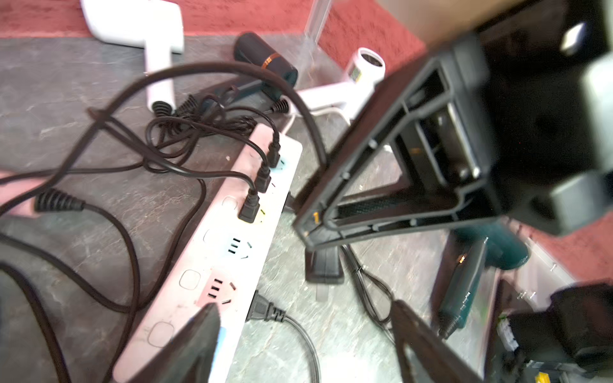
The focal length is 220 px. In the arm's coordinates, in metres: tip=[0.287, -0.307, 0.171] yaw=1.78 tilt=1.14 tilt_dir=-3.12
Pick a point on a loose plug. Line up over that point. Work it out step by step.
Loose plug: at (262, 310)
Going straight down, the gripper lands at: (245, 339)
Offset right in the image ~ 0.011 m
Offset up in the image ~ 0.021 m
Image right, in the arm's axes = (cos(yaw), sin(yaw)) = (cos(1.78), sin(1.78)) = (-0.208, 0.978)
Image up, in the arm's axes = (-sin(yaw), cos(yaw)) = (-0.978, -0.208)
Move = offset right * image right + offset up * image up = 0.011 * (-0.208, 0.978) + 0.021 * (-0.978, -0.208) = (-0.023, 0.006) m
Goal = tip + move = (0.287, -0.307) + (-0.023, 0.006) = (0.264, -0.301) m
Length of the move = sqrt((-0.023)**2 + 0.006**2) = 0.024 m
Already lined up (within 0.02 m)? 0.024 >= 0.02, so no
